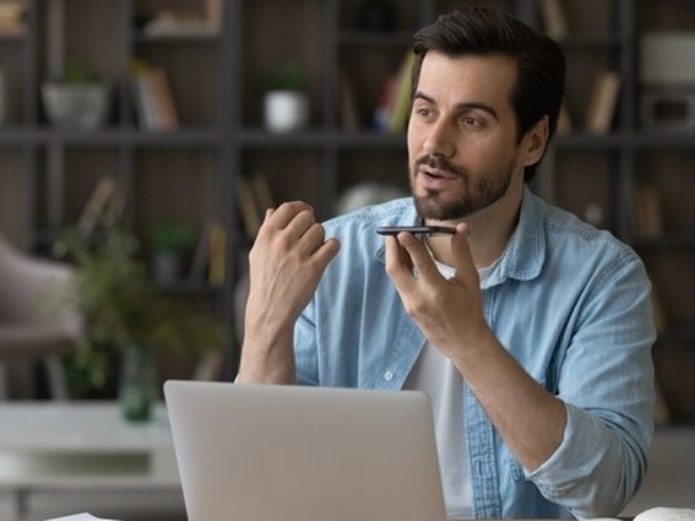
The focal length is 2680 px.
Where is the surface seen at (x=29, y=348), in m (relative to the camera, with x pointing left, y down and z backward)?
(1.08, 0.30, -9.11)

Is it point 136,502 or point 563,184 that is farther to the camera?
point 563,184

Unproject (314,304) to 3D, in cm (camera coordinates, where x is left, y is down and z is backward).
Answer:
(4, 6, -368)

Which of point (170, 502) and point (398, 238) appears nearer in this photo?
point (398, 238)

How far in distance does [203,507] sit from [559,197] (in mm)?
8389

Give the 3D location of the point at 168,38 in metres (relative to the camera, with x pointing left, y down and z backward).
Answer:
(0.70, -0.87, -10.55)

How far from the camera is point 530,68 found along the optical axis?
3.53m

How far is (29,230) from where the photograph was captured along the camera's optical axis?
10.5 meters

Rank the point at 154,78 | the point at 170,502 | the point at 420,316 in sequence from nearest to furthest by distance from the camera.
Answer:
the point at 420,316
the point at 170,502
the point at 154,78

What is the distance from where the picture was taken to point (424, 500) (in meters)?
2.67

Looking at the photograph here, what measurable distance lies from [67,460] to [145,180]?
3085 mm

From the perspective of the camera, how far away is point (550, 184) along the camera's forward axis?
10949mm

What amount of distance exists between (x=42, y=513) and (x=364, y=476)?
18.5 ft

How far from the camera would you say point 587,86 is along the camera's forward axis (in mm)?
11055

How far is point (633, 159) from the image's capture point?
1092 centimetres

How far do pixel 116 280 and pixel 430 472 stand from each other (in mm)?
5881

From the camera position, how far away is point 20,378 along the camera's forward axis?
35.4ft

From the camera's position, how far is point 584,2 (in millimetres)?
11017

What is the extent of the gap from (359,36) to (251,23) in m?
0.51

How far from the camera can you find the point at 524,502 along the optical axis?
11.5 feet

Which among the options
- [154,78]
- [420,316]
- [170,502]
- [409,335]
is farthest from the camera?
[154,78]

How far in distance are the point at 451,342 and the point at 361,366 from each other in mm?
562
